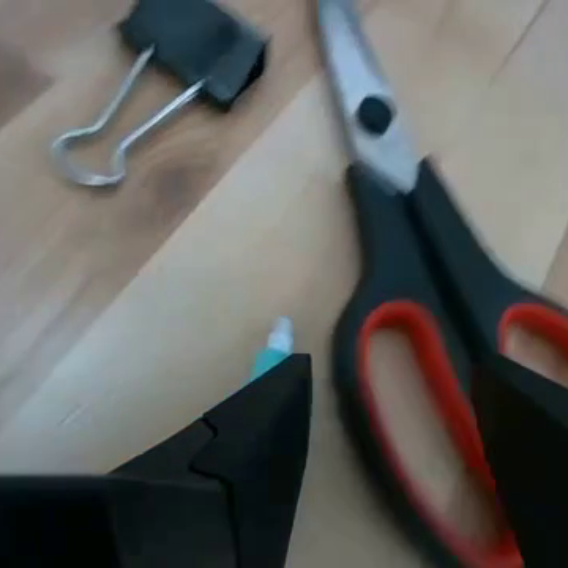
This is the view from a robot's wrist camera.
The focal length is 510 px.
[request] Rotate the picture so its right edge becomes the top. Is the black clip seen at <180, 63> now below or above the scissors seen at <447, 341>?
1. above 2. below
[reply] 2. below
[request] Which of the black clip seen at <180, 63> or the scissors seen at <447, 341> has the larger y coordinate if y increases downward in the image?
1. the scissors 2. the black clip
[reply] 1. the scissors
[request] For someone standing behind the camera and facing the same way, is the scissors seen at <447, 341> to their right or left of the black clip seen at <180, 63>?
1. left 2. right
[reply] 2. right
